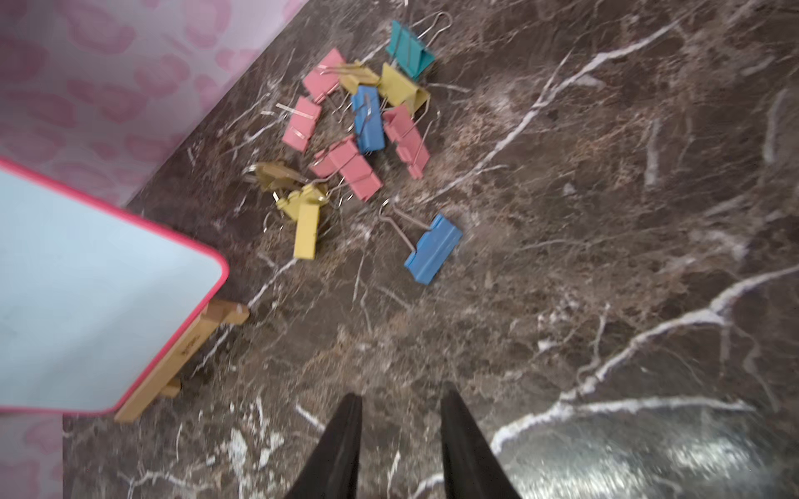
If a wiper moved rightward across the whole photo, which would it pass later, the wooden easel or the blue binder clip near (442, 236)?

the blue binder clip

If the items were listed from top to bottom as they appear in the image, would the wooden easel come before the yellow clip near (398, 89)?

no

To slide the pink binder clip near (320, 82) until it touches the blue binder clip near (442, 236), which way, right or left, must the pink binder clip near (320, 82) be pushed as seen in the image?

right

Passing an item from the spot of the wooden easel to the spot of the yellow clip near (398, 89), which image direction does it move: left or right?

right

